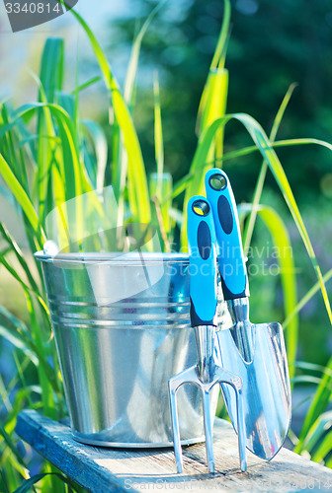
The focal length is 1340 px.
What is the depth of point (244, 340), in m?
1.400
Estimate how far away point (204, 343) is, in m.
1.365
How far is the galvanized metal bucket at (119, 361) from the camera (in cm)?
141.0
